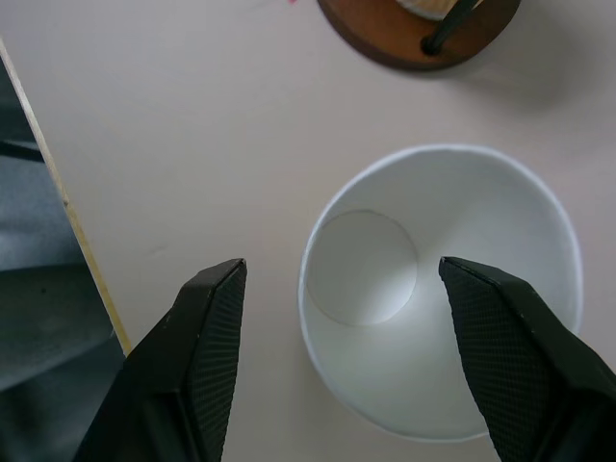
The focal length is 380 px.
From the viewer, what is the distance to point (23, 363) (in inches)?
12.22

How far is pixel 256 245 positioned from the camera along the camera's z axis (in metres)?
0.177

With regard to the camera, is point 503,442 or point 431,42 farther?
point 431,42

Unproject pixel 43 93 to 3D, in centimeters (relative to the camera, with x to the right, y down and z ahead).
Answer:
(-11.4, -6.0, 16.4)

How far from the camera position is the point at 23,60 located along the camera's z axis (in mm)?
163

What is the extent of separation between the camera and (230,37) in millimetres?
176

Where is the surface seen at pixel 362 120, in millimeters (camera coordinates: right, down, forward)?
(29, -54, 184)

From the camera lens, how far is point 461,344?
0.091m

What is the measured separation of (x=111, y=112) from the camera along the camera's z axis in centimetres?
16.8

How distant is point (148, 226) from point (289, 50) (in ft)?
0.346

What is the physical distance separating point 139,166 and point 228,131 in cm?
4.3

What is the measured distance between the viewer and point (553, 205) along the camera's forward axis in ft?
0.369

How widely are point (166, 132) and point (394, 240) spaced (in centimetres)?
11.8

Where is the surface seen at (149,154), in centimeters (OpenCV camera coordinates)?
(-7.0, -3.5, 17.1)

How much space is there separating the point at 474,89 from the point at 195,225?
154 mm

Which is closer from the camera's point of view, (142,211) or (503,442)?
(503,442)

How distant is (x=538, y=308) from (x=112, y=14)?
19.8cm

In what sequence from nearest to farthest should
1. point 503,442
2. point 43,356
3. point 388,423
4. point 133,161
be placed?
point 503,442 → point 388,423 → point 133,161 → point 43,356

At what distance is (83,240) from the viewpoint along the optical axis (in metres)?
0.168

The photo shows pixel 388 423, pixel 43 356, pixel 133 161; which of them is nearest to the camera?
pixel 388 423

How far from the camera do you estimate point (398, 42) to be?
17.5 centimetres

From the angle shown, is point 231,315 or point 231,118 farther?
point 231,118
